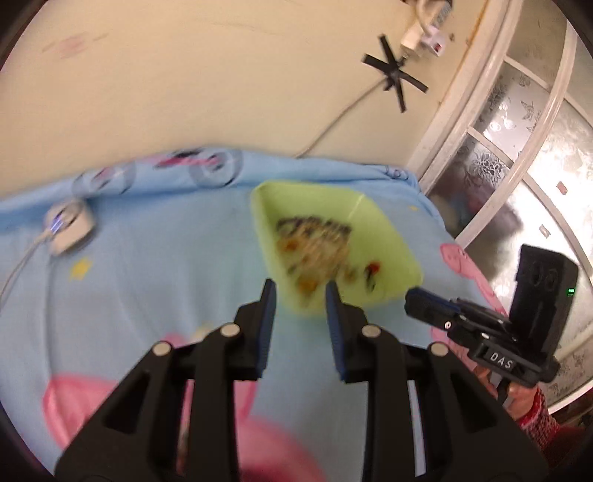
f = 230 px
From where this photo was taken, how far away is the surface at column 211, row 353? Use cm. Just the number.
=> 6.2
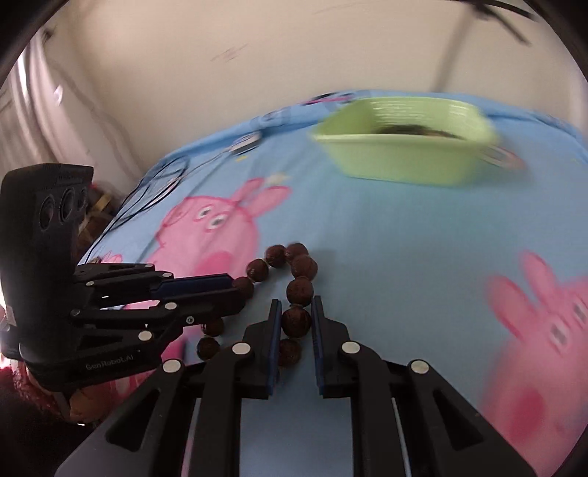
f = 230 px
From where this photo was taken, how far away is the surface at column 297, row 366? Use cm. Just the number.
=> 11.4
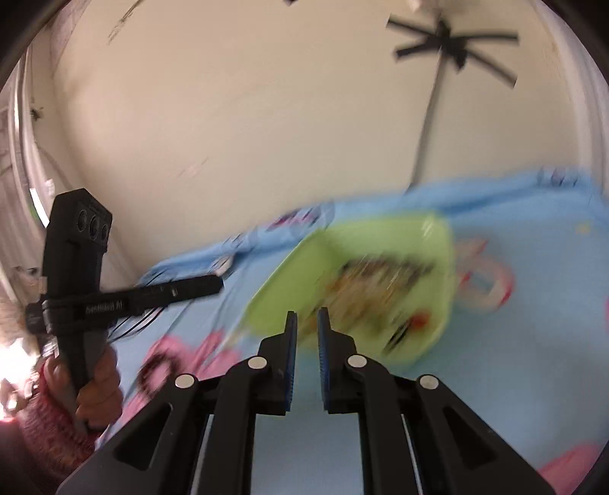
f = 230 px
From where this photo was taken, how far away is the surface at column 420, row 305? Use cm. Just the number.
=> 19.7
